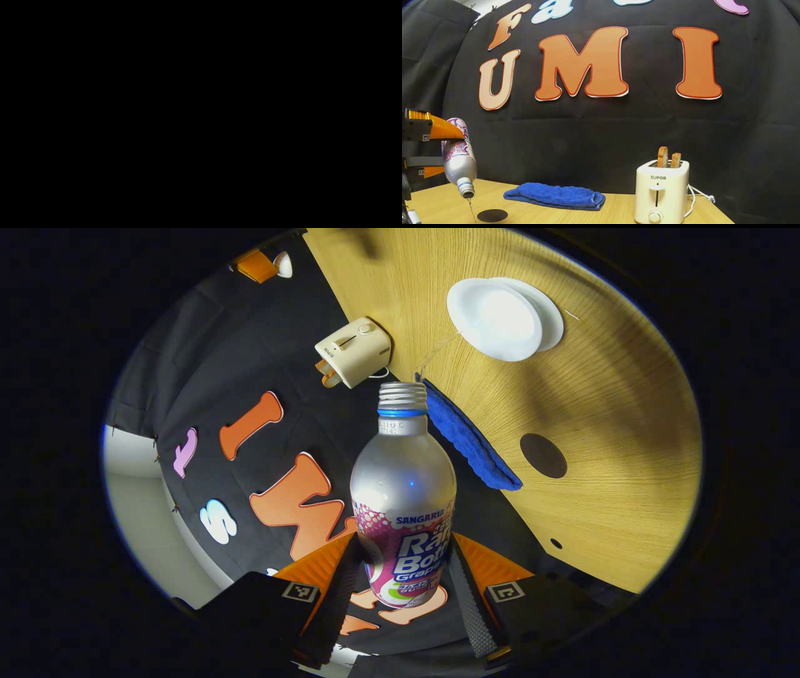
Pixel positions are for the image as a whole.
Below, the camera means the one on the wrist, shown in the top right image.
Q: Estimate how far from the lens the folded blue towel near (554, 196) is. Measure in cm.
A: Its depth is about 56 cm.
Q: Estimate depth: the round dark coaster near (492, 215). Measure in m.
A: That's 0.41 m.
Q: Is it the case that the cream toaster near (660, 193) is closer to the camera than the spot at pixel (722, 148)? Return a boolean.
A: True
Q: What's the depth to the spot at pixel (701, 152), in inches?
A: I'd say 21 in.
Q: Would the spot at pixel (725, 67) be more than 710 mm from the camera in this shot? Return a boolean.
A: False
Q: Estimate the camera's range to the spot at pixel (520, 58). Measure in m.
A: It's roughly 0.81 m from the lens.
